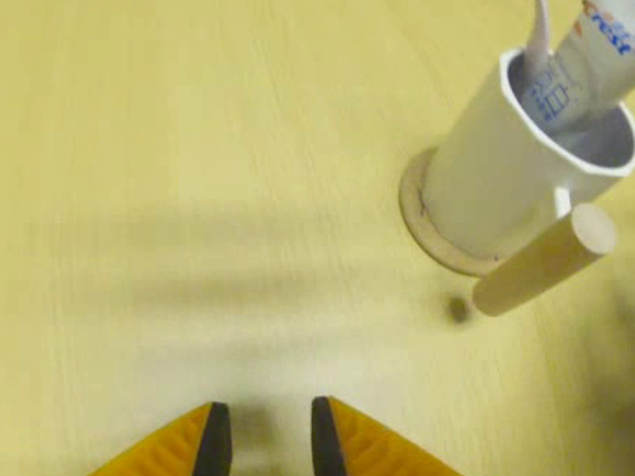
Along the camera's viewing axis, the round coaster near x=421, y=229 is 284 millimetres out.
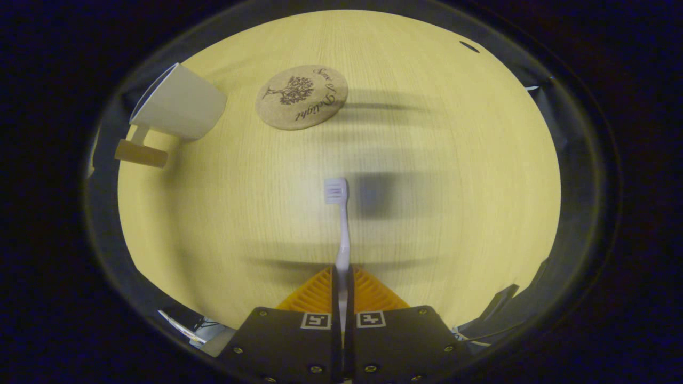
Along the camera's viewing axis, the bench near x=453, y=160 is 158 millimetres out.
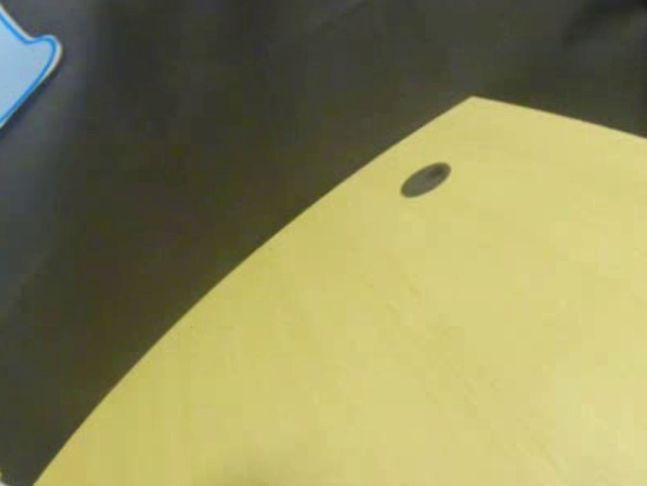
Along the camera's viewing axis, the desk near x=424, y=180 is 573 millimetres out.
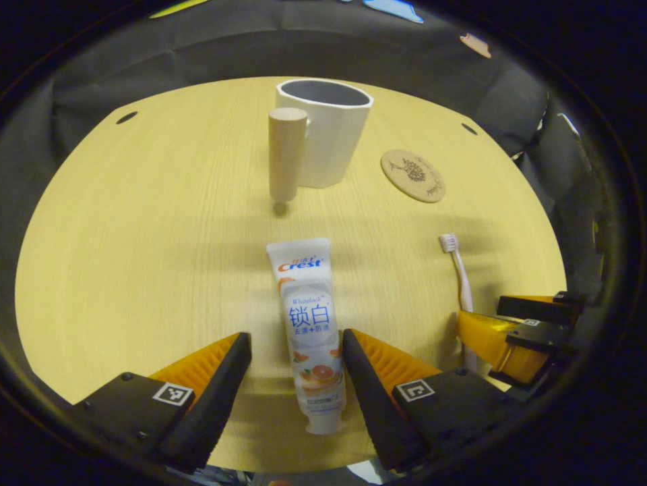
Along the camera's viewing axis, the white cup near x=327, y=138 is 152 millimetres out.
